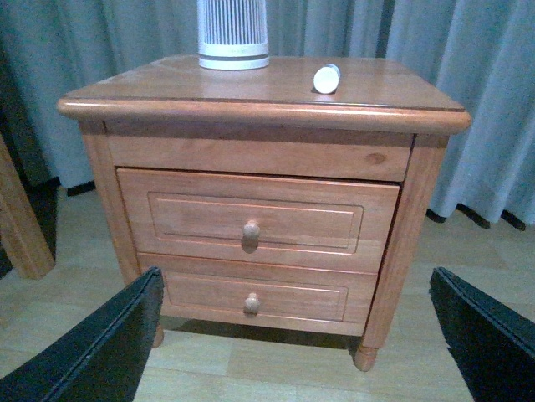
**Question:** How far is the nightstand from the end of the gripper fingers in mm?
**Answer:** 305 mm

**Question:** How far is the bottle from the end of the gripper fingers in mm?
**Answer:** 346 mm

